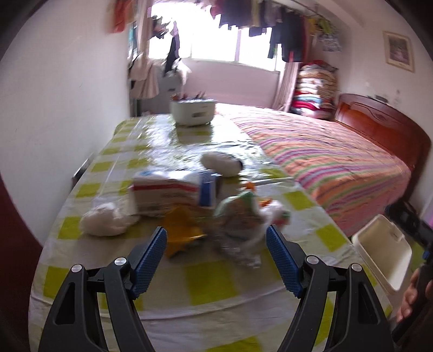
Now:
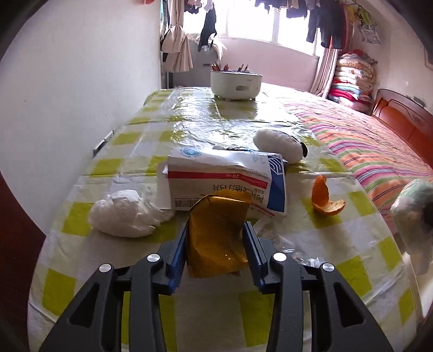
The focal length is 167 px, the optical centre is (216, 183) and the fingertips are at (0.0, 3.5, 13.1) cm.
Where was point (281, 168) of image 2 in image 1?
[209, 180]
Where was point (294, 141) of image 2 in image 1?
[230, 158]
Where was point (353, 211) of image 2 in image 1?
[288, 207]
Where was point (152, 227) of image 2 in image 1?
[124, 227]
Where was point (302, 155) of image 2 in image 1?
[239, 169]
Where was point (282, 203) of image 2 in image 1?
[208, 201]
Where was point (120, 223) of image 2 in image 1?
[102, 226]
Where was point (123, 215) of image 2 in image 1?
[104, 220]
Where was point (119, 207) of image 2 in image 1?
[101, 214]
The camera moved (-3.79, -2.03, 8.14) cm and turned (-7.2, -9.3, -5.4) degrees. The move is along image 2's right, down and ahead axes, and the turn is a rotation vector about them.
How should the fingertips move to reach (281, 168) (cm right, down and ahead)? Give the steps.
In image 1: (209, 180)
Lens distortion: too large to triangulate
Depth by eye: about 18.1 cm
Right of the camera: about 7.5 cm
Down from the camera: about -1.8 cm
From the fingertips = (right, down, depth) - fingertips = (7.5, -1.8, 18.1) - (0.0, 3.5, 13.1) = (7.5, -5.3, 5.0) cm
Would closing now pinch that exact spot? no
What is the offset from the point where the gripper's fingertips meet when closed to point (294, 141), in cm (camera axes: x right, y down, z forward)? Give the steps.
In image 1: (230, 158)
Lens distortion: too large to triangulate
Depth by eye: about 25.5 cm
Right of the camera: about 13.3 cm
Down from the camera: about -7.3 cm
From the fingertips = (right, down, depth) - fingertips = (13.3, -7.3, 25.5) - (0.0, 3.5, 13.1) = (13.3, -10.8, 12.4) cm
Would closing now pinch that exact spot? no
